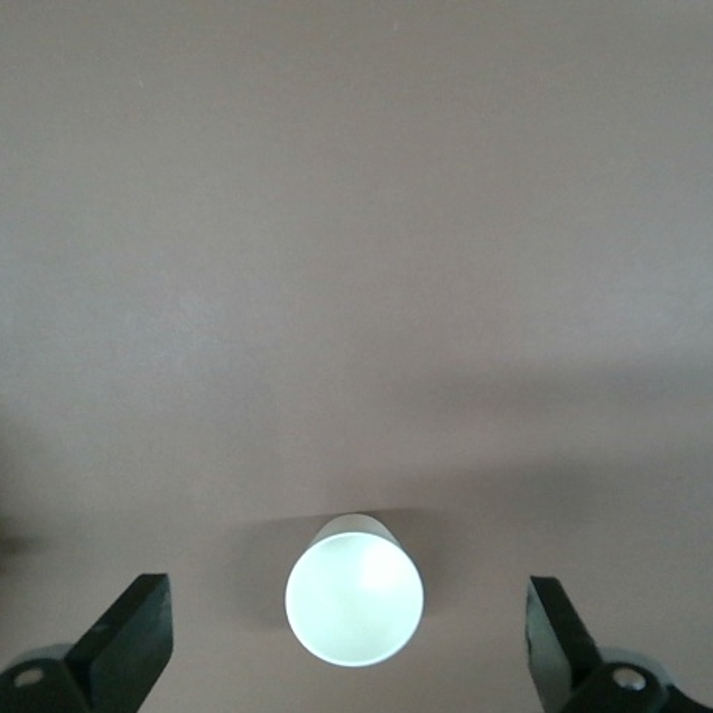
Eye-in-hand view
Operator: 0.03 m of clearance, enough for the cup? True or false?
Robot: False
Operator: What's the z-distance of the cup from the camera?
Robot: ~0.335 m
